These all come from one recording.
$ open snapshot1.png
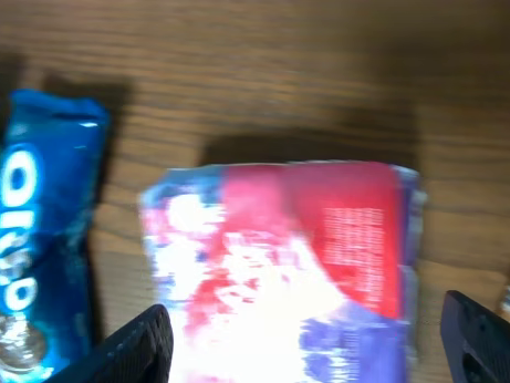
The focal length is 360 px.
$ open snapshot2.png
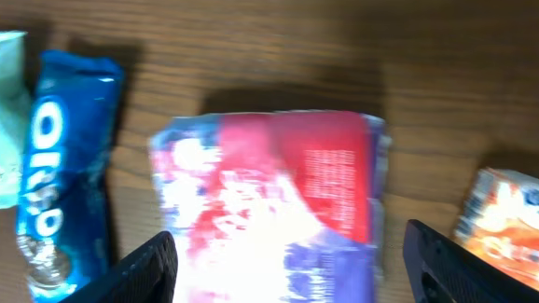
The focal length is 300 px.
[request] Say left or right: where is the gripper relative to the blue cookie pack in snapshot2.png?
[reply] right
